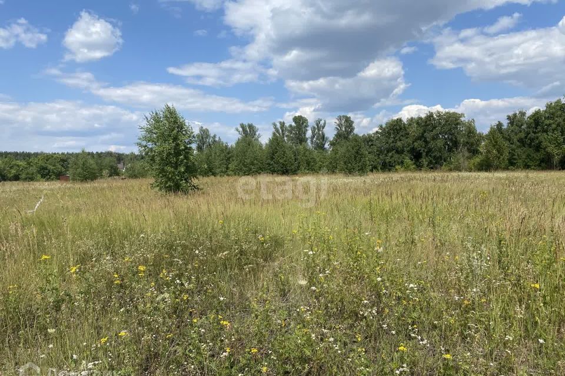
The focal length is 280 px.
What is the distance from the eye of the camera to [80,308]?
267 centimetres

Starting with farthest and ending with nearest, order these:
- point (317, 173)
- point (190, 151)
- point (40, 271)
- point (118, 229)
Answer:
point (317, 173) → point (190, 151) → point (118, 229) → point (40, 271)

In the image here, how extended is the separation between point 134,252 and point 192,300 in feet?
4.75

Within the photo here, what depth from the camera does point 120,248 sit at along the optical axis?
4.19 m

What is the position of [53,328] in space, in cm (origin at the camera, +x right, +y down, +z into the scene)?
(-201, 124, 249)

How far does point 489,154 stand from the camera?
4306 cm

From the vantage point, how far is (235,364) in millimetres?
2135

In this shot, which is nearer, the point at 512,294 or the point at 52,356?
the point at 52,356

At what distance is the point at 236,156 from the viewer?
38.1 m

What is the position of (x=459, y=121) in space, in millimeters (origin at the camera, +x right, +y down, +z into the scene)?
(34103, -12881, 54531)

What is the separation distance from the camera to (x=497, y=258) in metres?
3.37

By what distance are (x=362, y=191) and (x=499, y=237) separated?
16.4 ft

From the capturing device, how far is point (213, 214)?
5.47m

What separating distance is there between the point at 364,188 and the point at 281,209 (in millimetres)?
4092

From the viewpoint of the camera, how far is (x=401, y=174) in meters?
19.6

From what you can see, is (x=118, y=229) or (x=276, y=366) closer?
(x=276, y=366)

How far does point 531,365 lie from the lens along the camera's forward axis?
2.05 meters

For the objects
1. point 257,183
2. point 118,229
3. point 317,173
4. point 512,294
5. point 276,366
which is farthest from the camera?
point 317,173

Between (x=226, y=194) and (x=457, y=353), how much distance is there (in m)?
7.05

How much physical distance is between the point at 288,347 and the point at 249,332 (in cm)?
46

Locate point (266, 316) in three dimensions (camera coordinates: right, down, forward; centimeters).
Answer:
(-14, 112, 246)

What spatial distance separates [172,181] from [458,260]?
10223mm

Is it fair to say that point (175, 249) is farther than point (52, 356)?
Yes
